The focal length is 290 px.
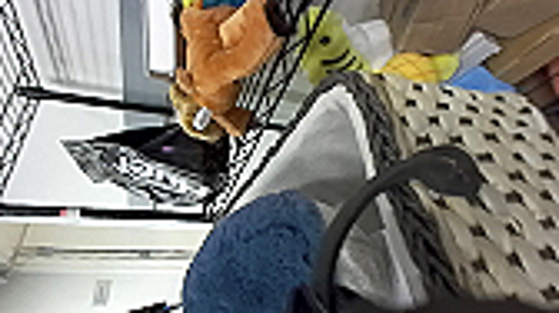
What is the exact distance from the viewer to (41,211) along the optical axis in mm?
624

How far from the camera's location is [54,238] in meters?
2.312

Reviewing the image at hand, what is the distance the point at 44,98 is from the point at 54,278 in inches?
85.99

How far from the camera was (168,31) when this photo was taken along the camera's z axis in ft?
1.274

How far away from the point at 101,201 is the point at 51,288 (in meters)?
1.503

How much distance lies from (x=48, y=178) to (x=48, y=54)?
652mm

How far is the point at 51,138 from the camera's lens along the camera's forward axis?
3.175 ft

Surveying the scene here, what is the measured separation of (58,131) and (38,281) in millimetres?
1973

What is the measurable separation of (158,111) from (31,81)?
329 millimetres

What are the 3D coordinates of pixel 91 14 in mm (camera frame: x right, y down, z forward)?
(-404, -323, 647)

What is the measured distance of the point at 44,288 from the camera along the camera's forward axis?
221.5 cm

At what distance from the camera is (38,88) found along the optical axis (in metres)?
0.734

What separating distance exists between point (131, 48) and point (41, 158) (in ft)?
2.242

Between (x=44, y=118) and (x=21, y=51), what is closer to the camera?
(x=21, y=51)

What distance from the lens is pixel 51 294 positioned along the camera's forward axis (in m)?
2.211

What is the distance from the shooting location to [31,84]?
2.520 ft

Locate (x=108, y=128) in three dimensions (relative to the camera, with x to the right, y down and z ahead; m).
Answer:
(-0.533, -0.101, 0.945)

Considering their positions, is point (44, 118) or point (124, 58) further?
point (44, 118)

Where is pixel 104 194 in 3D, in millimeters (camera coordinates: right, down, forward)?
(-752, 161, 1306)

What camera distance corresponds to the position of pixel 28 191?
1233 mm
